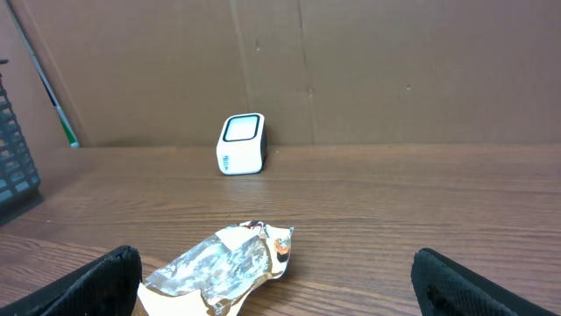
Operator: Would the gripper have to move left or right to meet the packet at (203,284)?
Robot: Pretty sure it's left.
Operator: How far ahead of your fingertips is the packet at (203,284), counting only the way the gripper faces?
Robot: Estimated 137 millimetres.
